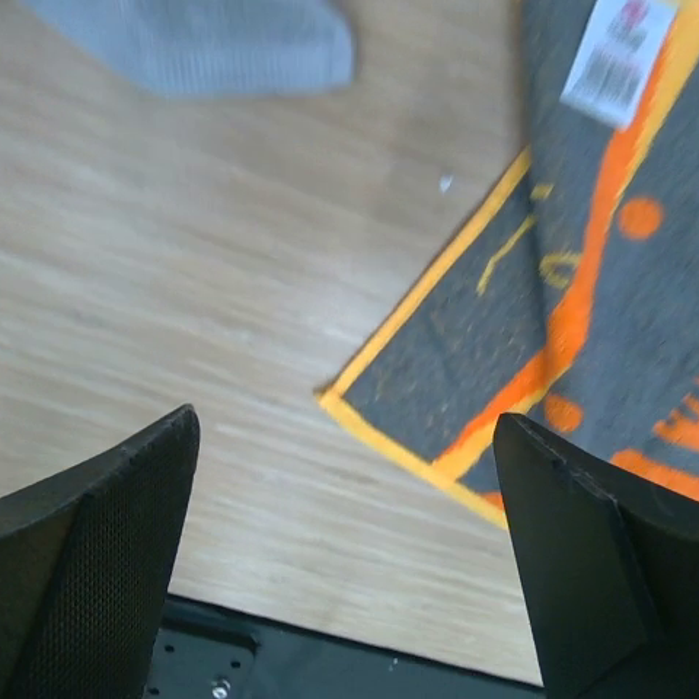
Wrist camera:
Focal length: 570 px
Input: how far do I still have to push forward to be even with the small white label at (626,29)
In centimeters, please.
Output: 14.5
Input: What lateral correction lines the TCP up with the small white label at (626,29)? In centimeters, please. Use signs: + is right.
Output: 10.2
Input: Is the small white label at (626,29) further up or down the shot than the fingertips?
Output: up
